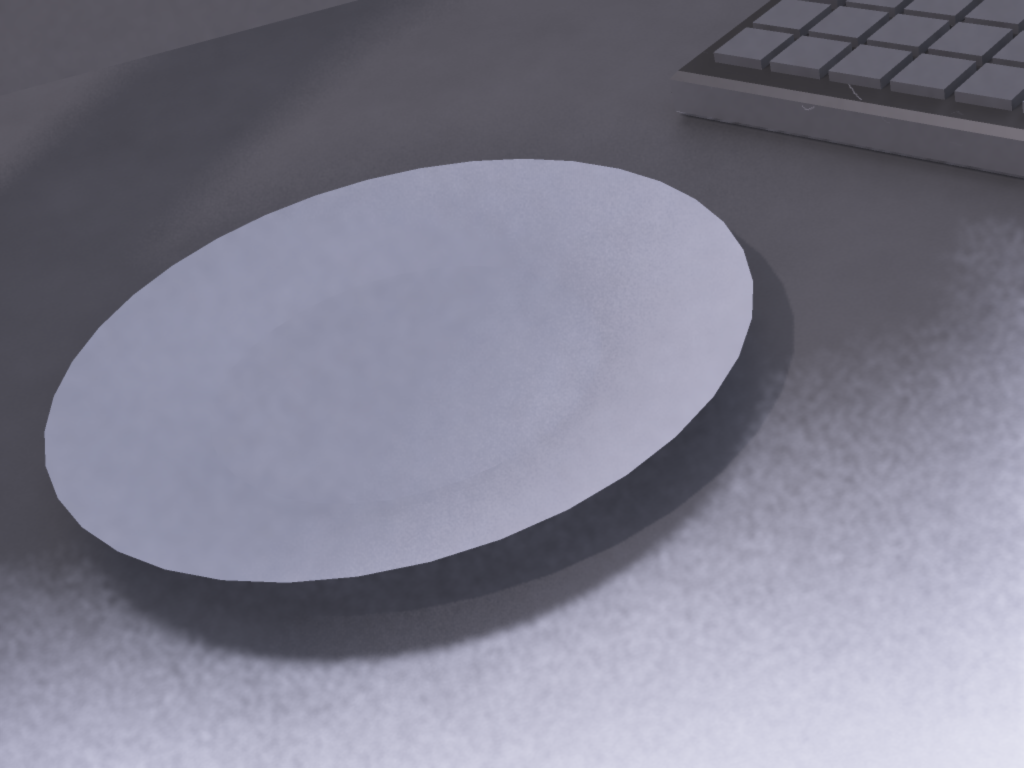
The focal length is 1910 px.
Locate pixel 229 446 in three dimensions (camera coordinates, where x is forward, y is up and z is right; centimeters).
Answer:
(44.6, -1.5, -6.6)

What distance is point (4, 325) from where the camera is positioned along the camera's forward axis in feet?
1.727

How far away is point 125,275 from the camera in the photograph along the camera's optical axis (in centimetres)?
53.5

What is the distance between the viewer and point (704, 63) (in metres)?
0.534

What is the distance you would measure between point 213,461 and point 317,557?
62 millimetres

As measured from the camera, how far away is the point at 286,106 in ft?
1.985

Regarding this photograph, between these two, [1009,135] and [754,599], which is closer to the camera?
[754,599]

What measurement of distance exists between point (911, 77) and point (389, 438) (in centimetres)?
17.1

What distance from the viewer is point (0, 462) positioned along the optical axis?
0.469 m

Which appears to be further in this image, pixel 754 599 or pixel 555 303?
pixel 555 303

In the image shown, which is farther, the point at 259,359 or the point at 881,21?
the point at 881,21

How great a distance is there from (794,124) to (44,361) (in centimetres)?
21.0

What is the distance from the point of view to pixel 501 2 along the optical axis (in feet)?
2.088

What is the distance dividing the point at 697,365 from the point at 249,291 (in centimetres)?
13.4

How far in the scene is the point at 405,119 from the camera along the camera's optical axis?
0.579m

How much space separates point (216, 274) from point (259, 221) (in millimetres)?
23

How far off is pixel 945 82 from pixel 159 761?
0.263 m

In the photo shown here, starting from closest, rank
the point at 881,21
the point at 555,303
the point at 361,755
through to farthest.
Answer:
the point at 361,755, the point at 555,303, the point at 881,21

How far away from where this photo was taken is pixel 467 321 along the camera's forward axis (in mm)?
468

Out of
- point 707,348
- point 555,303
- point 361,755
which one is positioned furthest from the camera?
point 555,303

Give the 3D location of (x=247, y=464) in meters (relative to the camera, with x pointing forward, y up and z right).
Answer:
(0.438, -0.018, -0.061)

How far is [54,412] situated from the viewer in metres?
0.455

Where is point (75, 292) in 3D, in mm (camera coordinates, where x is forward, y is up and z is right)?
(533, 26, -122)
